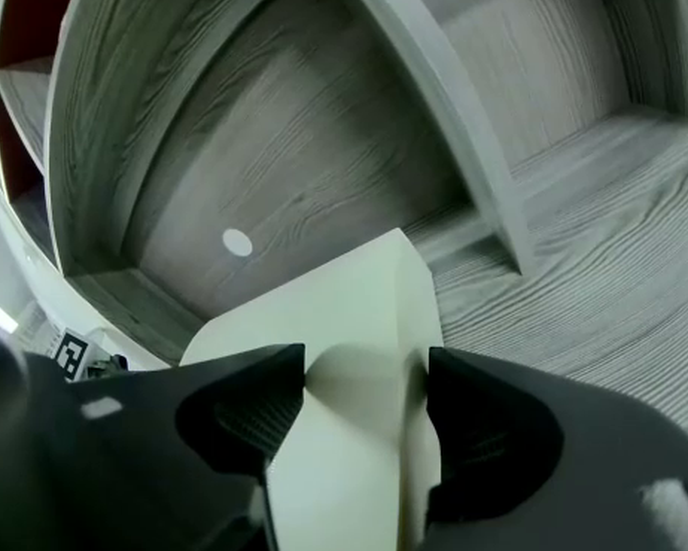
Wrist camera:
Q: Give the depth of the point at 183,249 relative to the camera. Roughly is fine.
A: 35 centimeters
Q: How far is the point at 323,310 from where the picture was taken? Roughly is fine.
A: 12 centimeters
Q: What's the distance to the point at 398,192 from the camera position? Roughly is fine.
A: 23 centimeters
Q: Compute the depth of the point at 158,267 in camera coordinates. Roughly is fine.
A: 40 centimeters
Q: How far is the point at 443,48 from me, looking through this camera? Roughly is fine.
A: 5 centimeters
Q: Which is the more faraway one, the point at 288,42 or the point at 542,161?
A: the point at 542,161
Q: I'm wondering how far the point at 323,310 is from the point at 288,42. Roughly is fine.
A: 23 centimeters
